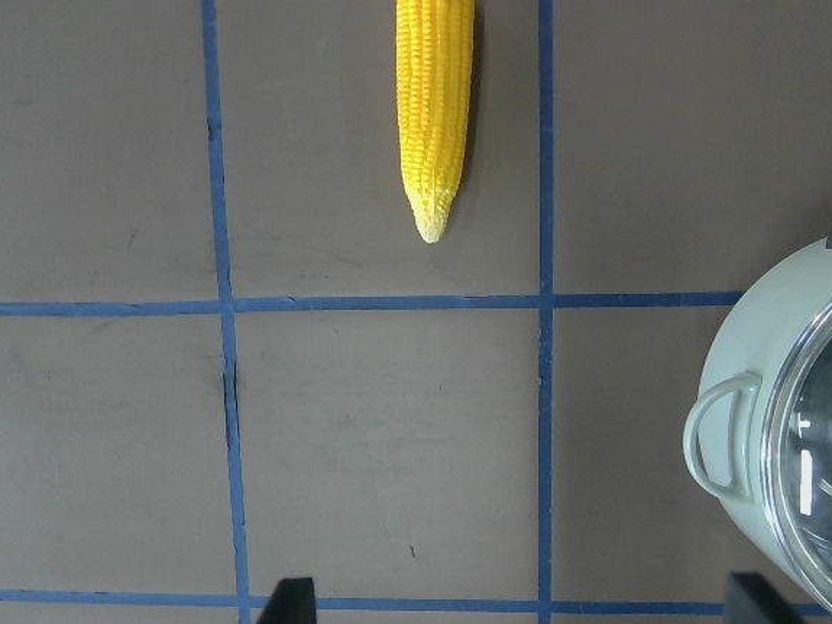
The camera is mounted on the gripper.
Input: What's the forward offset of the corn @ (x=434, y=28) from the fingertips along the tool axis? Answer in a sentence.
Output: Counting only the direction the gripper points, the corn @ (x=434, y=28) is ahead of the jaw tips by 0.300 meters.
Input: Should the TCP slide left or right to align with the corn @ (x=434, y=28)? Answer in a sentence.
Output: In this image, the corn @ (x=434, y=28) sits on the gripper's left.
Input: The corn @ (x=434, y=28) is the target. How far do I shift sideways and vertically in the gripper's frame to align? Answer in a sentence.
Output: The in-plane displacement from the gripper axis to the corn @ (x=434, y=28) amounts to 0.031 meters left and 0.236 meters up.
